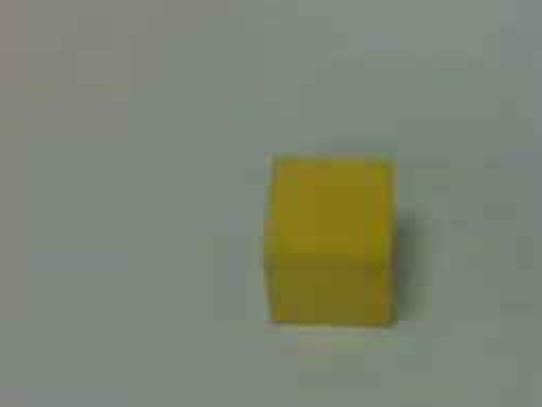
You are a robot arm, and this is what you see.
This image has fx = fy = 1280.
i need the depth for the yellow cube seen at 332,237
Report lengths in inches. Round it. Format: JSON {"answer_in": 15}
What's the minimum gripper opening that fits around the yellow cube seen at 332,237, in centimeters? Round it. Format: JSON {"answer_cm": 4}
